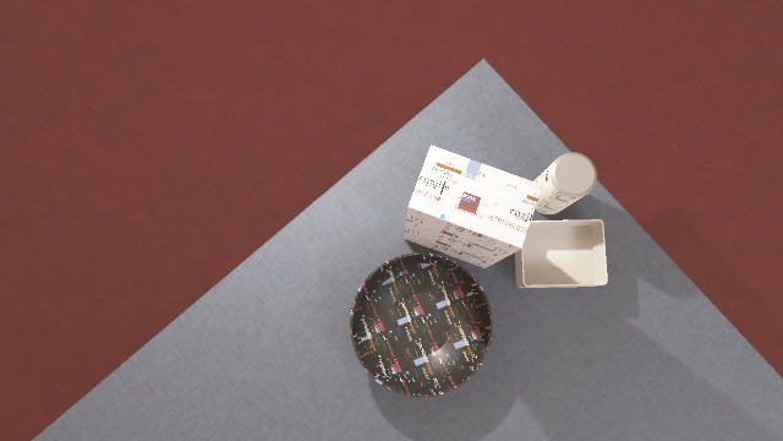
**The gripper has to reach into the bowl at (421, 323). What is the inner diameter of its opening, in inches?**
6.7

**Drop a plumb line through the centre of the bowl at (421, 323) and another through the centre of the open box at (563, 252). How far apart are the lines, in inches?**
7.9

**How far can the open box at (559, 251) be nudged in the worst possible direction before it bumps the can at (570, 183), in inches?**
0.5

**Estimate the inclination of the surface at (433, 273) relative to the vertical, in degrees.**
48

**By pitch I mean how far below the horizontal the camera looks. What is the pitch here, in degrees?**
82

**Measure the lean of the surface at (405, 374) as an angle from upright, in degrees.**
49

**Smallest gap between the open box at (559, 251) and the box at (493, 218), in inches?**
0.7

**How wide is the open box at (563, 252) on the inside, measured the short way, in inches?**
3.1

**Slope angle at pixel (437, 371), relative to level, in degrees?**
40

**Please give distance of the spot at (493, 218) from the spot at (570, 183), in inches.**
6.7

